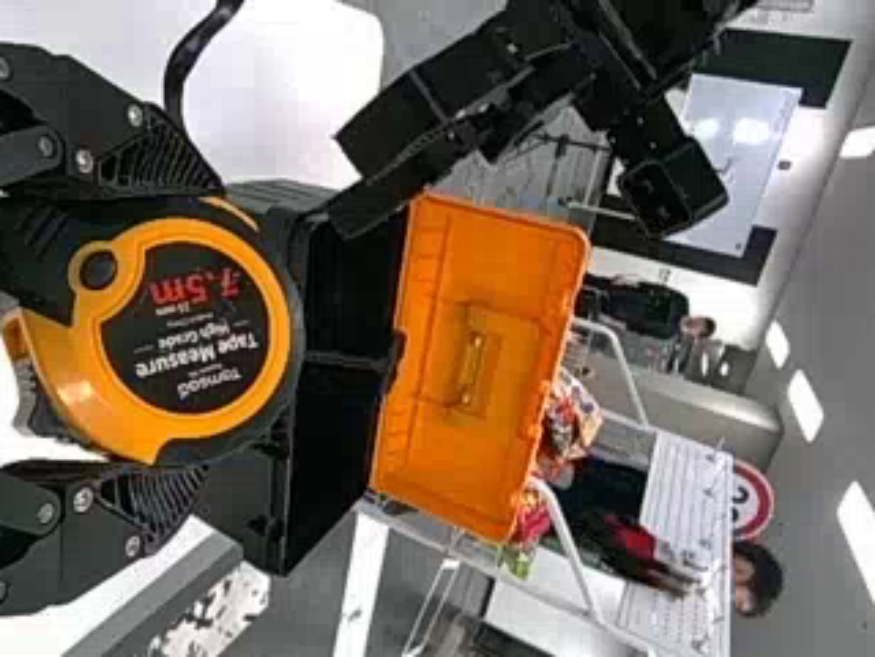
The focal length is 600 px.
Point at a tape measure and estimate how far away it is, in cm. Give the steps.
Position in the image: (138, 291)
Edges: (134, 458), (137, 201)
Size in the image = √((137 − 134)² + (458 − 201)²) = 257 px
Actual size ≈ 6.1 cm
Distance from the camera = focal length × actual size / size in the image = 600 × 6.1 / 257 = 14.2 cm
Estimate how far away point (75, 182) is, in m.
0.126
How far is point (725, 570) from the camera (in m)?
1.199
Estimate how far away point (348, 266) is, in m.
0.625
